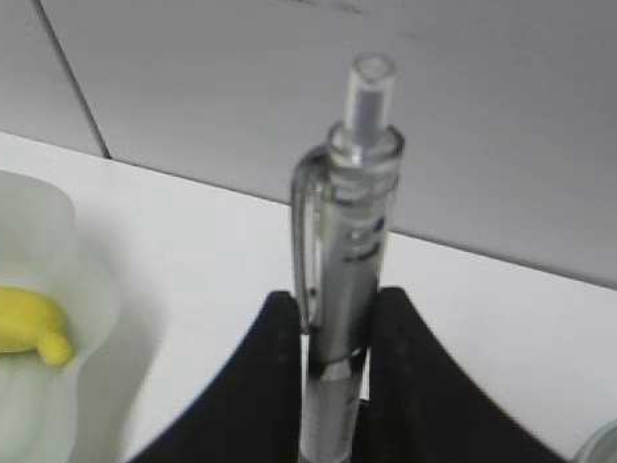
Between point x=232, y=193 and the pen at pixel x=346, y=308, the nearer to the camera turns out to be the pen at pixel x=346, y=308.
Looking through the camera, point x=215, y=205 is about 41 centimetres away.
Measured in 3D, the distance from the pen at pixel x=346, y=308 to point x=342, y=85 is 21 centimetres.
